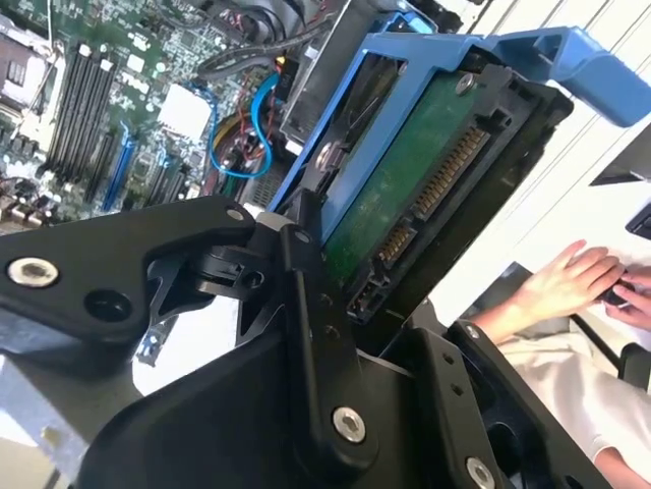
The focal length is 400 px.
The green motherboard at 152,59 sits 38.9 centimetres from the camera.
